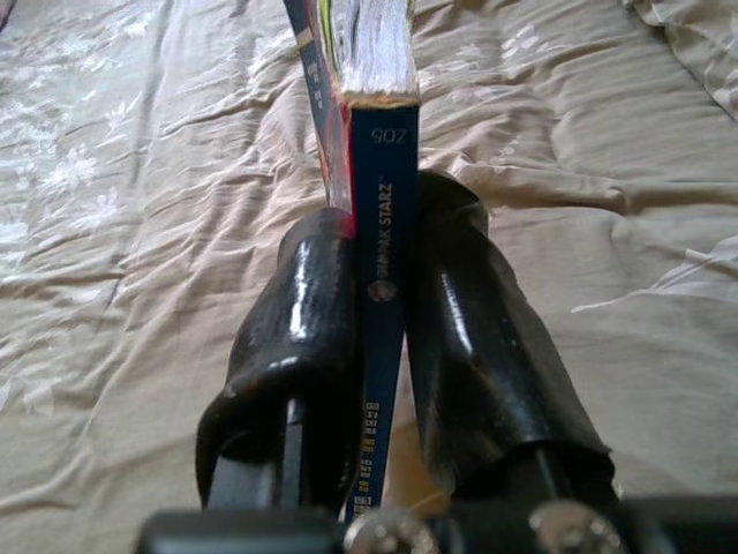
> Next, the distance between the book at [385, 231] and pixel [122, 493]. Reply in plain English.
Looks like 33.4cm.
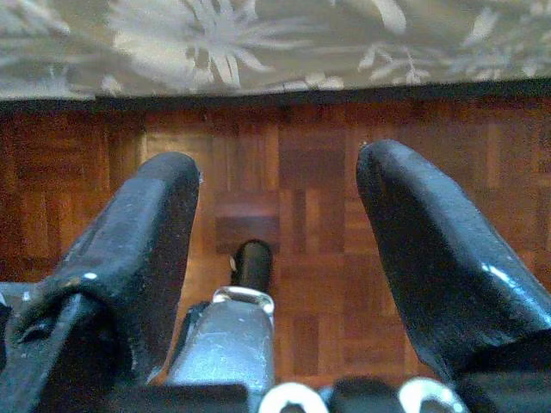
> Next, the distance between the sheet at [257, 43] and pixel [448, 348]. Reply in plain English.
Looks like 37.7cm.
